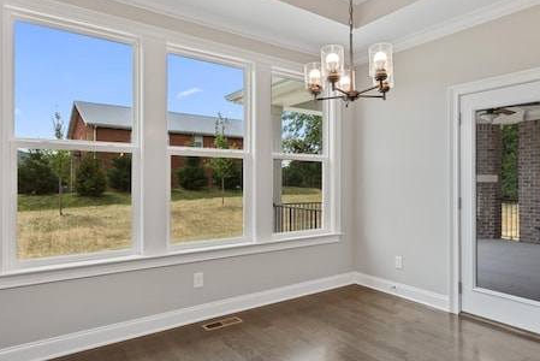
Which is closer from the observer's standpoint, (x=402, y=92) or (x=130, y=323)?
(x=130, y=323)

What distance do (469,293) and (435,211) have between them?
815 millimetres

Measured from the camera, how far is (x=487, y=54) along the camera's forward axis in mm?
3210

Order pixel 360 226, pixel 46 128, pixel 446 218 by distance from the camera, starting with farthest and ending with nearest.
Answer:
pixel 360 226, pixel 446 218, pixel 46 128

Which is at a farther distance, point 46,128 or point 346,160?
point 346,160

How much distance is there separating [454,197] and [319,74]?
202cm

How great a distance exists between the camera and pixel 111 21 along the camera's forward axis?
115 inches

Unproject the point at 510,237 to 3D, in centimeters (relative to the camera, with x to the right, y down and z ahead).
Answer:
(209, 50, 310)

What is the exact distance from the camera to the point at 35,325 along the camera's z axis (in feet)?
8.66

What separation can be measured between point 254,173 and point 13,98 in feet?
6.79

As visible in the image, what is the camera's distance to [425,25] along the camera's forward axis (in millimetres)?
3517

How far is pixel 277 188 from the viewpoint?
403cm

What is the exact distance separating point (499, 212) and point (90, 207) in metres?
3.49

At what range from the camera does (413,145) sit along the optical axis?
383 cm

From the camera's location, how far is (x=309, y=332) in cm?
310

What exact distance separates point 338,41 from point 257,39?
91cm

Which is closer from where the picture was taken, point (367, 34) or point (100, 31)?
point (100, 31)

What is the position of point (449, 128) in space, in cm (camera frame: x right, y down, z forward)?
(175, -51, 349)

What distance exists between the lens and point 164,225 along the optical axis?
10.5ft

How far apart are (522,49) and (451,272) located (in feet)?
6.85

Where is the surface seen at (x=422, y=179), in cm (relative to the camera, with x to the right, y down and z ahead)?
(160, -1, 374)

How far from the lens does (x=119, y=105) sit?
3.10 metres

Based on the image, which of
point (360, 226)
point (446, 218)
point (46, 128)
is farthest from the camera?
point (360, 226)
